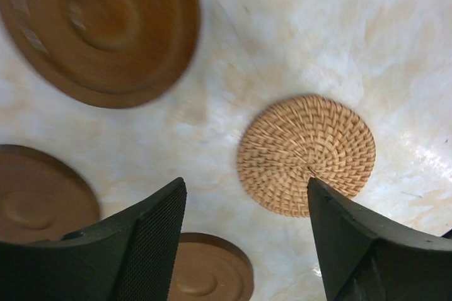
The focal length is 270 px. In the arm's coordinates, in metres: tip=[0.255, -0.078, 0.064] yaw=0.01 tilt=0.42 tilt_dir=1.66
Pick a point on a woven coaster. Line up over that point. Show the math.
Woven coaster: at (307, 140)
Going straight down, the gripper lands at: (249, 148)
Offset right in the image ~ 0.040 m
Offset up in the image ~ 0.006 m
Image right, in the arm's axes = (cos(yaw), sin(yaw)) = (cos(0.01), sin(0.01)) = (1.000, 0.010)
Image up, in the arm's axes = (-sin(yaw), cos(yaw)) = (-0.010, 1.000)
Move = offset right * image right + offset up * image up = 0.040 * (1.000, 0.010) + 0.006 * (-0.010, 1.000) = (0.040, 0.006) m
Target = tip + move = (0.255, -0.078) + (0.040, 0.006) = (0.295, -0.072) m
Length of the move = sqrt(0.040**2 + 0.006**2) = 0.040 m
Already lined up (within 0.02 m)? 0.040 >= 0.02, so no
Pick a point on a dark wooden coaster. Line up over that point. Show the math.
Dark wooden coaster: at (213, 269)
Going straight down, the gripper lands at: (249, 148)
Offset right in the image ~ -0.032 m
Offset up in the image ~ -0.121 m
Image right, in the arm's axes = (cos(yaw), sin(yaw)) = (cos(0.01), sin(0.01)) = (1.000, 0.010)
Image up, in the arm's axes = (-sin(yaw), cos(yaw)) = (-0.010, 1.000)
Move = offset right * image right + offset up * image up = -0.032 * (1.000, 0.010) + (-0.121) * (-0.010, 1.000) = (-0.031, -0.121) m
Target = tip + move = (0.255, -0.078) + (-0.031, -0.121) = (0.224, -0.199) m
Length of the move = sqrt((-0.031)**2 + (-0.121)**2) = 0.125 m
Already lined up (within 0.02 m)? 0.125 >= 0.02, so no
